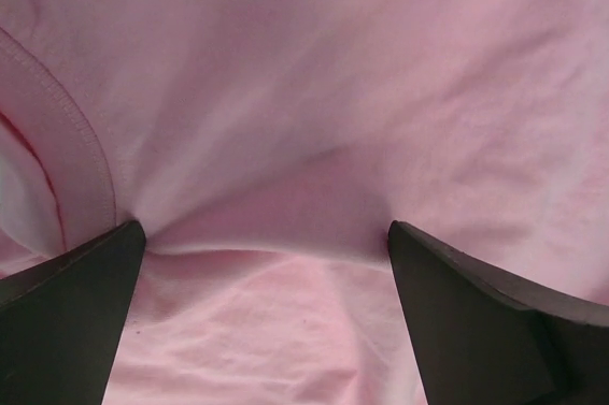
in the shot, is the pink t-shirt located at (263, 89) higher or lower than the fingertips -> higher
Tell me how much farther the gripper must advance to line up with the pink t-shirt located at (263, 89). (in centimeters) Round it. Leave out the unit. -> 2
